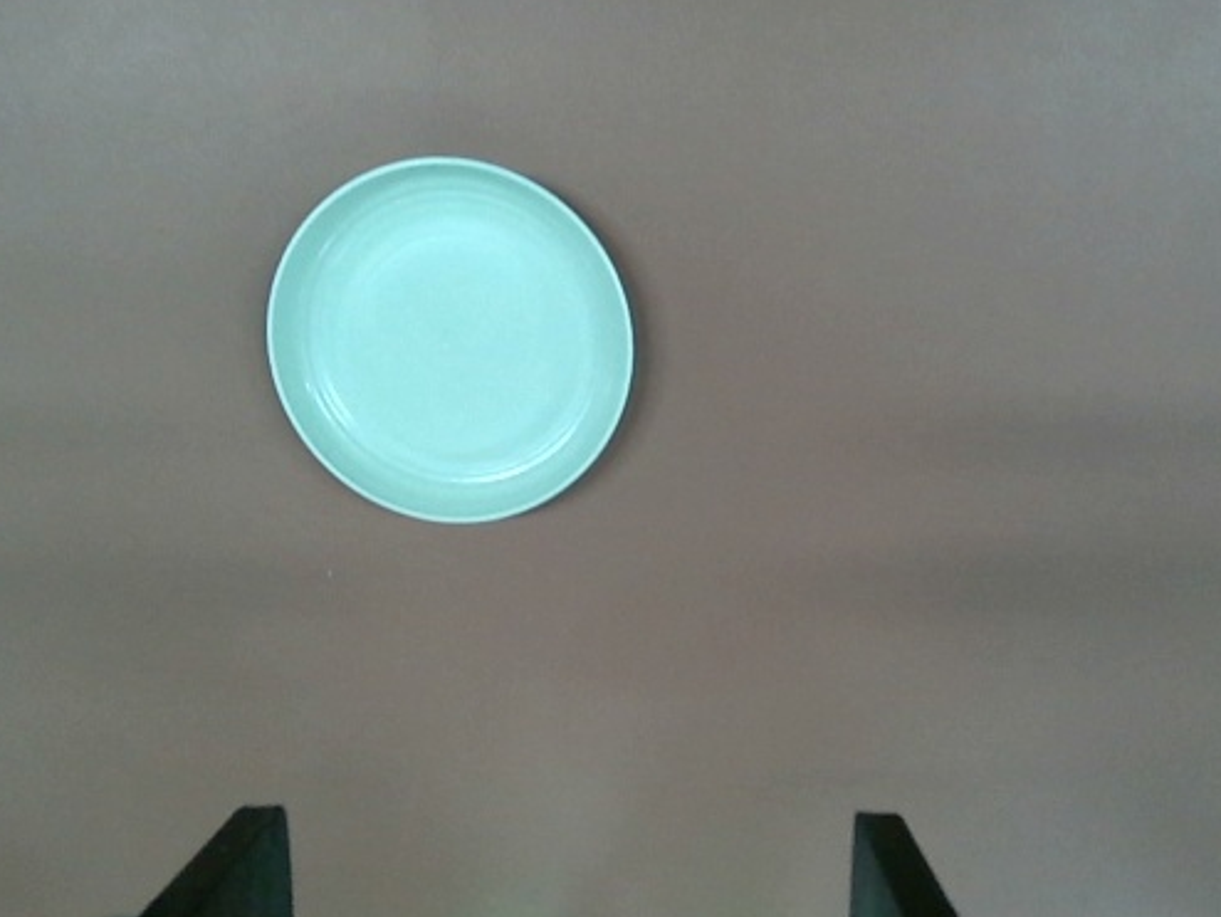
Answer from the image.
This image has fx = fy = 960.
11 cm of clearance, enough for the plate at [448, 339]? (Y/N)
N
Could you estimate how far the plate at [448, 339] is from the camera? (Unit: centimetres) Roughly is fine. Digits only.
54
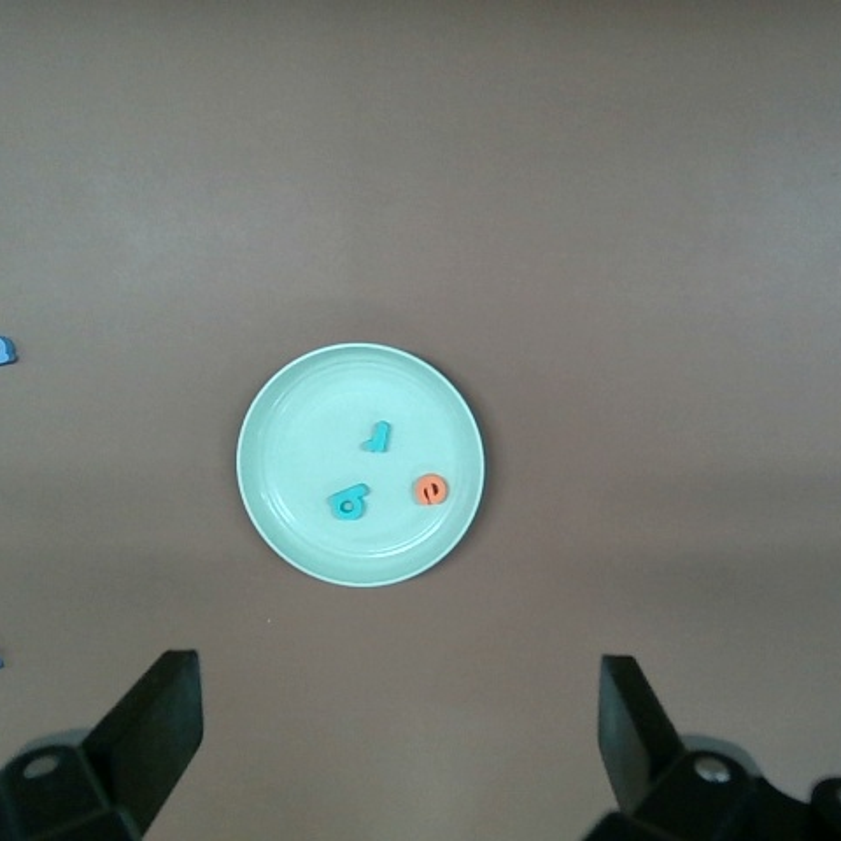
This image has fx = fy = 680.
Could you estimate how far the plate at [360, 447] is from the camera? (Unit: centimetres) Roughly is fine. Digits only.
56
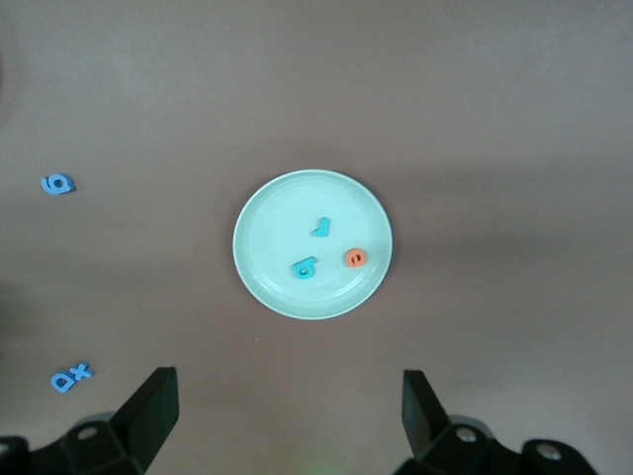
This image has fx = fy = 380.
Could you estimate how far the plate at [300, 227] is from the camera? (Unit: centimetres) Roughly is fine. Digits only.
49
